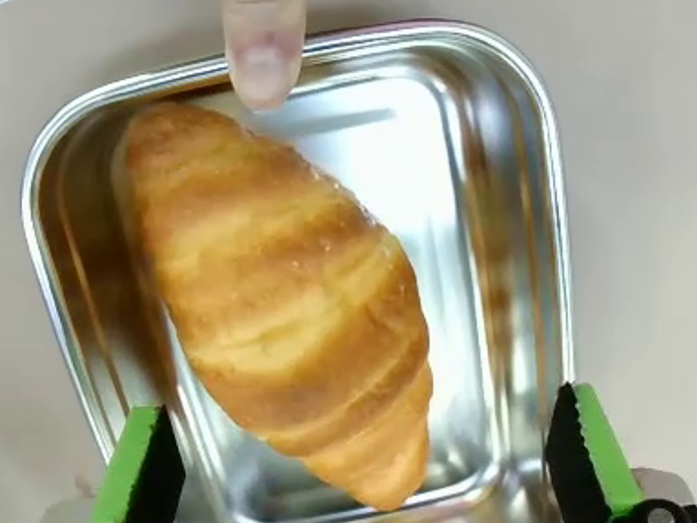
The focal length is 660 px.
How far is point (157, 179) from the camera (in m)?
0.167
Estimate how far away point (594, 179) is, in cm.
20.6
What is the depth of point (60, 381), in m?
0.219
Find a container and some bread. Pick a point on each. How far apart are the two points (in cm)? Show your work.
Container: at (532, 157), depth ≈ 15.6 cm
Bread: at (275, 301), depth ≈ 16.5 cm
Difference in the image plane ≈ 7.3 cm
Depth difference = 16.5 − 15.6 = 0.9 cm
Straight-line distance = √(difference in the image plane² + depth difference²) = √(7.3² + 0.9²) = 7.4 cm
